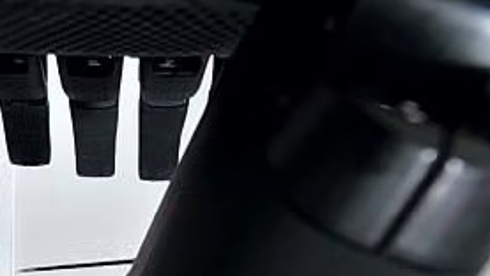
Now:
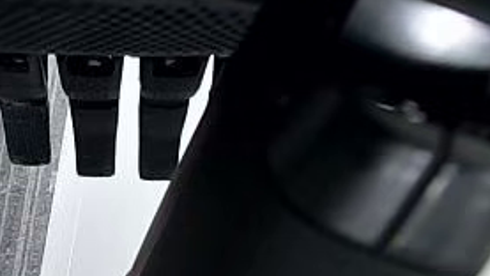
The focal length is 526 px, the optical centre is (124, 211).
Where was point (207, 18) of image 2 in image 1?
on the gripper
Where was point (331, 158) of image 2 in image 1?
on the gripper
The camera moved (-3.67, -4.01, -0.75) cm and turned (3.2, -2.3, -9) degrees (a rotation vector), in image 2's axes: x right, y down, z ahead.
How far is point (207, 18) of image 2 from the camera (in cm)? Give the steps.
In image 1: it moves with the camera, so can't triangulate
Depth by eye ≈ 7.3 cm
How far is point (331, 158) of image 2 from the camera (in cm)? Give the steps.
In image 1: it moves with the camera, so can't triangulate
Depth by eye ≈ 3.7 cm
